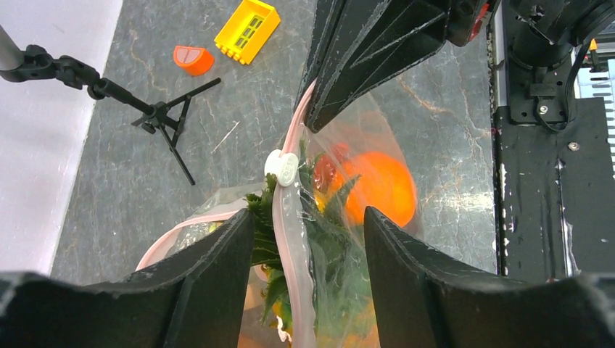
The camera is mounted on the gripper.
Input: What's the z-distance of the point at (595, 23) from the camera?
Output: 28.8 centimetres.
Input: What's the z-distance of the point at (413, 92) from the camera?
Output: 44.1 centimetres.
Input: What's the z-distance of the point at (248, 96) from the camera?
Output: 51.8 centimetres.
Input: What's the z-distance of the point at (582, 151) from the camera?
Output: 36.2 centimetres.
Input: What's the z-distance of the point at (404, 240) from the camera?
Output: 9.9 centimetres.
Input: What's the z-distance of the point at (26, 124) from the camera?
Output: 53.5 centimetres.
